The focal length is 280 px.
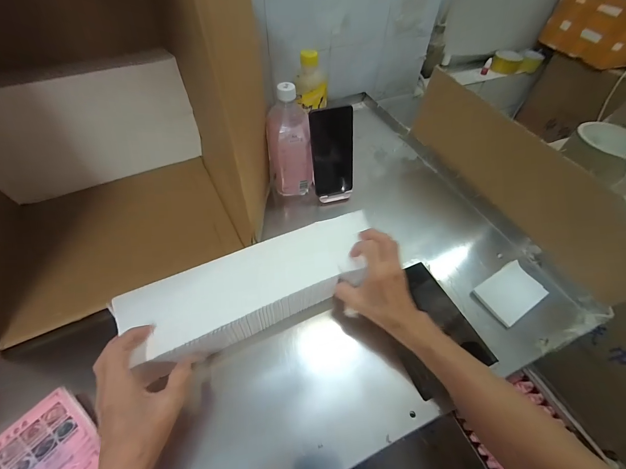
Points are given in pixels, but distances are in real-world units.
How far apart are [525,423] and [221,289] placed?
37.6 cm

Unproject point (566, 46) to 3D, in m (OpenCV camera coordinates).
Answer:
(0.809, -0.598, 0.897)

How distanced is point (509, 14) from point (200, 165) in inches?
47.22

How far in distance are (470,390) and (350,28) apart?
29.33 inches

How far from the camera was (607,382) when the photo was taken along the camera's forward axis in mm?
530

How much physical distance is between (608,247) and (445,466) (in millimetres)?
866

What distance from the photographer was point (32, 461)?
0.976 ft

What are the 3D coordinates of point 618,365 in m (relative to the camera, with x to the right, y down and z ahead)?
(0.547, 0.236, 0.503)

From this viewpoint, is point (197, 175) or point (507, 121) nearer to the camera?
point (507, 121)

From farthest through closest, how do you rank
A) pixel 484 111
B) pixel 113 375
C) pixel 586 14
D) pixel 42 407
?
pixel 586 14, pixel 484 111, pixel 42 407, pixel 113 375

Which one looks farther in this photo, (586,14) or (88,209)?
(586,14)

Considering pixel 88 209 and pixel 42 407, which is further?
pixel 88 209

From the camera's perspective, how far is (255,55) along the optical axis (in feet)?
1.331

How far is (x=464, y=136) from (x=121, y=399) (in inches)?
25.16

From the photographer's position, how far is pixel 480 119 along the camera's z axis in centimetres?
49.2

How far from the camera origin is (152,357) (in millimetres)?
317

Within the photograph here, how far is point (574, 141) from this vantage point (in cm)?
46.4

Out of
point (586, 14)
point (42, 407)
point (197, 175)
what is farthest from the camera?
point (586, 14)

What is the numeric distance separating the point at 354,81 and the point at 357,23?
12.7cm

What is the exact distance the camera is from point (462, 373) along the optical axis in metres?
0.328

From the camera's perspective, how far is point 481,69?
973 millimetres

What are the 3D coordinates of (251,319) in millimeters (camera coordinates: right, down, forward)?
(-80, 111, 367)

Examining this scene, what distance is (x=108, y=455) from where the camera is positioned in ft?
0.808
